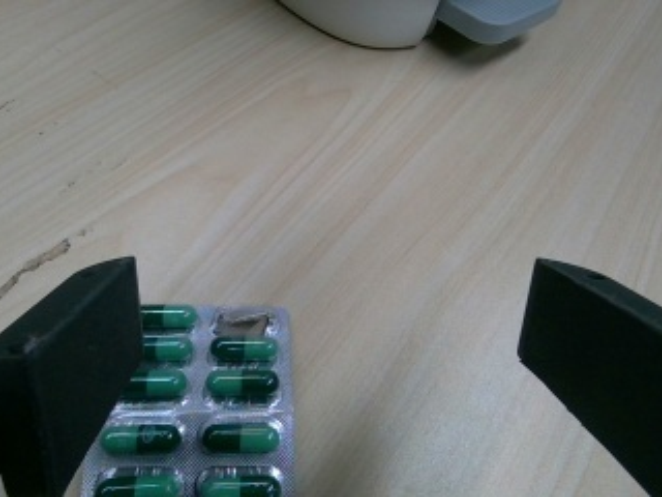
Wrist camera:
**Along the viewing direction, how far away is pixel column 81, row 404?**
Maybe 6.9 cm.

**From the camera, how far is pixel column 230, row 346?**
13.5 cm from the camera.

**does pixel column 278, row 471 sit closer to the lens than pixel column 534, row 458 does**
yes

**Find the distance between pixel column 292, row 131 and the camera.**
About 20.4 cm.

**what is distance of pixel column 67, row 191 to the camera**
The depth is 16.8 cm.

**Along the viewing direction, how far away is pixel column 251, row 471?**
Around 11.9 cm.

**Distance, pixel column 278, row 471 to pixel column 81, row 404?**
approx 6.7 cm

